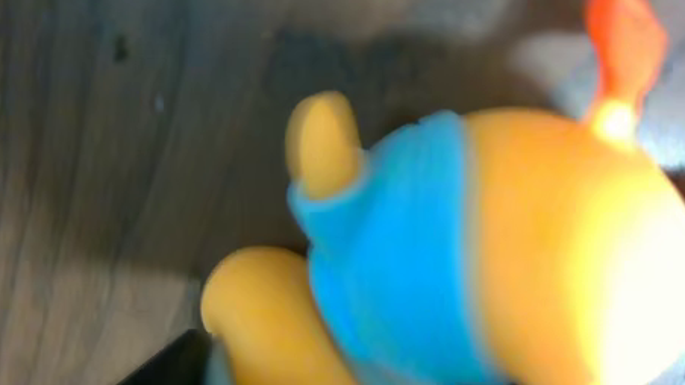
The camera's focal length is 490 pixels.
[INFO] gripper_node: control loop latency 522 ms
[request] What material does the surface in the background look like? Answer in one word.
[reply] Wood
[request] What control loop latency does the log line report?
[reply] The log line reports a control loop latency of 522 ms.
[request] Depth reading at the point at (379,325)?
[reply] 78 mm.
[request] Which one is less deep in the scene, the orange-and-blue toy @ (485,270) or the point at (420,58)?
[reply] The orange-and-blue toy @ (485,270).
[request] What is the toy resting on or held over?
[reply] The toy is on or just above a brown, wood-like surface.
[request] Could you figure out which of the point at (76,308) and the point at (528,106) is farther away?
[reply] The point at (76,308).
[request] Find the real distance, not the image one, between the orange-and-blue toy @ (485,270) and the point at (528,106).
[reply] 41 mm.
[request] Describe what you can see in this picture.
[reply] A blurry close-up shows a smooth, rounded toy in orange and bright blue, with an orange-red piece sticking up at the top right. Behind it is a dark brown, wood-like surface with a greyish area in the upper right. A dark shape shows at the bottom edge, and the right side of the toy is brightly lit.
